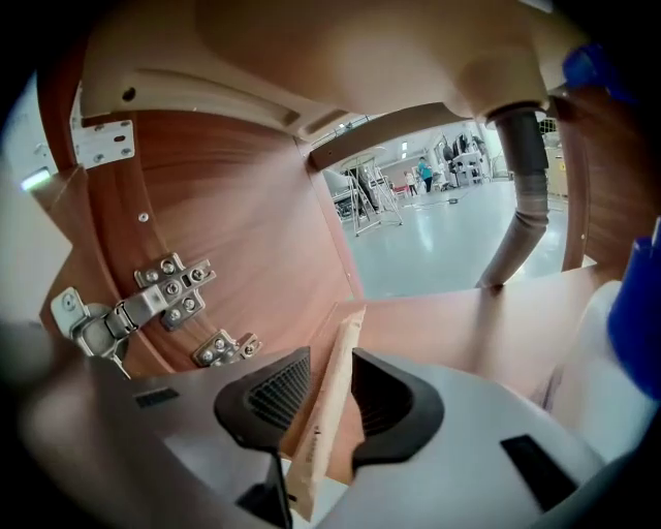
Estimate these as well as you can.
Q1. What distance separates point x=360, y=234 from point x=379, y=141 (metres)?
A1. approximately 1.329 metres

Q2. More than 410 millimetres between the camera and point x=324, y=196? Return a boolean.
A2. false

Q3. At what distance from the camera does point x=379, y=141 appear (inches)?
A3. approximately 8.7 inches

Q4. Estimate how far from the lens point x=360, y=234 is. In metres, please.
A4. approximately 1.521 metres

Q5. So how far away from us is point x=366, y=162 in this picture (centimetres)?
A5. approximately 123.7 centimetres

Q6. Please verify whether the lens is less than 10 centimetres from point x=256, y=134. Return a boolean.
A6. false

